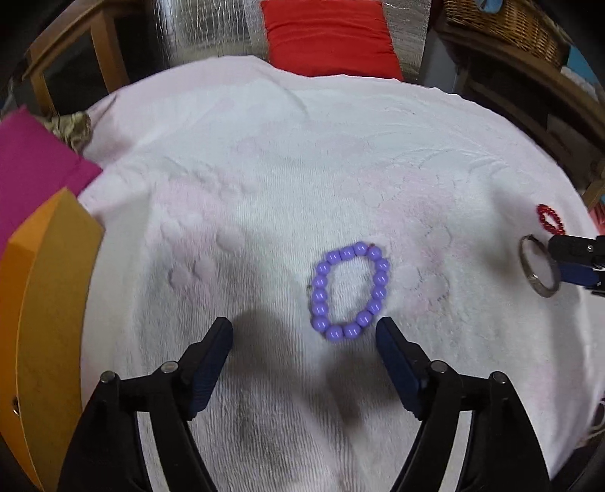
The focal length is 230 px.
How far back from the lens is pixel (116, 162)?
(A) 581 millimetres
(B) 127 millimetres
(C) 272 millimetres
(C) 272 millimetres
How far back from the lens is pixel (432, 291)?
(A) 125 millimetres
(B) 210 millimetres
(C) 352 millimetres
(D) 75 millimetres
(A) 125 millimetres
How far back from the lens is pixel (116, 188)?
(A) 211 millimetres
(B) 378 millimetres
(A) 211 millimetres
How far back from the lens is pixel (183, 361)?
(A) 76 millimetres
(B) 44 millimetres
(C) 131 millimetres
(A) 76 millimetres
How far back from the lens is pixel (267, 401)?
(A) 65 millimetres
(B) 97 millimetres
(B) 97 millimetres
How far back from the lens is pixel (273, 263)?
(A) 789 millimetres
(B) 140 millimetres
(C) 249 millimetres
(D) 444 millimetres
(B) 140 millimetres
